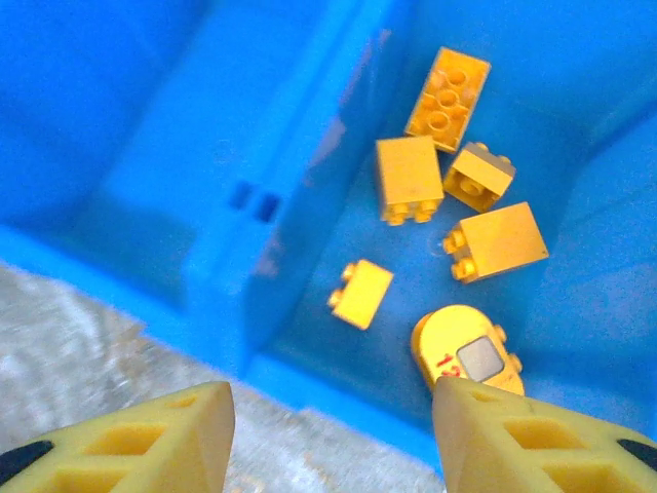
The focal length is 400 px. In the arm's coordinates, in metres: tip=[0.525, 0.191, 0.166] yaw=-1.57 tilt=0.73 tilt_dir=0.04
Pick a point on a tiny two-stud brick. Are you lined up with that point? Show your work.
Tiny two-stud brick: at (360, 294)
Spot straight below the gripper: (341, 382)
Gap right in the picture ≈ 0.010 m
Gap up in the picture ≈ 0.043 m
Picture right, in the arm's axes = (cos(yaw), sin(yaw)) = (cos(-1.57), sin(-1.57)) = (0.001, -1.000)
Picture up, in the arm's axes = (-sin(yaw), cos(yaw)) = (1.000, 0.001)
Move = gap right × picture right + gap up × picture up = 0.010 × (0.001, -1.000) + 0.043 × (1.000, 0.001) = (0.043, -0.010) m
Goal = tip + move = (0.525, 0.191) + (0.043, -0.010) = (0.568, 0.181) m
Distance to move = √(0.043² + (-0.010)²) = 0.044 m
Lined up (within 0.02 m)? 0.044 ≥ 0.02, so no
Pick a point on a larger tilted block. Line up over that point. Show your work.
Larger tilted block: at (499, 241)
Spot straight below the gripper: (341, 382)
Gap right in the picture ≈ 0.084 m
Gap up in the picture ≈ 0.068 m
Picture right, in the arm's axes = (cos(yaw), sin(yaw)) = (cos(-1.57), sin(-1.57)) = (0.001, -1.000)
Picture up, in the arm's axes = (-sin(yaw), cos(yaw)) = (1.000, 0.001)
Move = gap right × picture right + gap up × picture up = 0.084 × (0.001, -1.000) + 0.068 × (1.000, 0.001) = (0.068, -0.084) m
Goal = tip + move = (0.525, 0.191) + (0.068, -0.084) = (0.593, 0.107) m
Distance to move = √(0.068² + (-0.084)²) = 0.108 m
Lined up before moving (within 0.02 m)? 0.108 ≥ 0.02, so no
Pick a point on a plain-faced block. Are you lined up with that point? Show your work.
Plain-faced block: at (410, 178)
Spot straight below the gripper: (341, 382)
Gap right in the picture ≈ 0.040 m
Gap up in the picture ≈ 0.106 m
Picture right, in the arm's axes = (cos(yaw), sin(yaw)) = (cos(-1.57), sin(-1.57)) = (0.001, -1.000)
Picture up, in the arm's axes = (-sin(yaw), cos(yaw)) = (1.000, 0.001)
Move = gap right × picture right + gap up × picture up = 0.040 × (0.001, -1.000) + 0.106 × (1.000, 0.001) = (0.106, -0.040) m
Goal = tip + move = (0.525, 0.191) + (0.106, -0.040) = (0.631, 0.151) m
Distance to move = √(0.106² + (-0.040)²) = 0.113 m
Lined up (within 0.02 m)? 0.113 ≥ 0.02, so no
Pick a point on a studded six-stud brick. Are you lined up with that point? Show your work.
Studded six-stud brick: at (449, 92)
Spot straight below the gripper: (341, 382)
Gap right in the picture ≈ 0.069 m
Gap up in the picture ≈ 0.165 m
Picture right, in the arm's axes = (cos(yaw), sin(yaw)) = (cos(-1.57), sin(-1.57)) = (0.001, -1.000)
Picture up, in the arm's axes = (-sin(yaw), cos(yaw)) = (1.000, 0.001)
Move = gap right × picture right + gap up × picture up = 0.069 × (0.001, -1.000) + 0.165 × (1.000, 0.001) = (0.165, -0.069) m
Goal = tip + move = (0.525, 0.191) + (0.165, -0.069) = (0.690, 0.122) m
Distance to move = √(0.165² + (-0.069)²) = 0.179 m
Lined up (within 0.02 m)? 0.179 ≥ 0.02, so no
